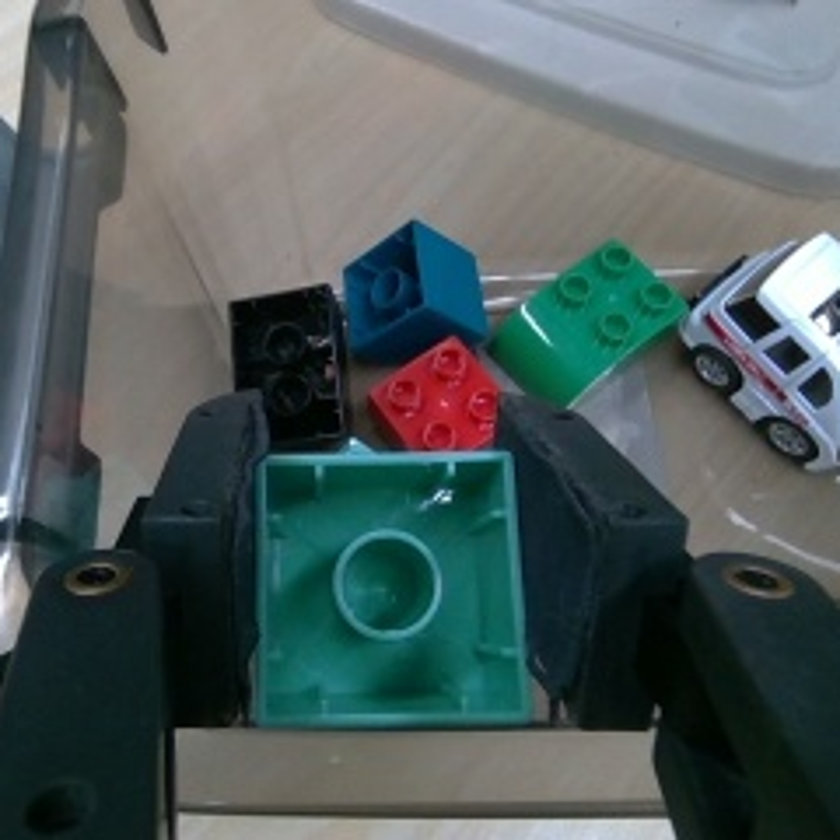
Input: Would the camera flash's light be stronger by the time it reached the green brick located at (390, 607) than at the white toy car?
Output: yes
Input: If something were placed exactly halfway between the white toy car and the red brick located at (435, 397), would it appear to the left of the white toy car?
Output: yes
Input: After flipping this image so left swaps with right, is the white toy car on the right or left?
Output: left
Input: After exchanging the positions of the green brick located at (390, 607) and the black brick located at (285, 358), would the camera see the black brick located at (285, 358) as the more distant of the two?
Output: no
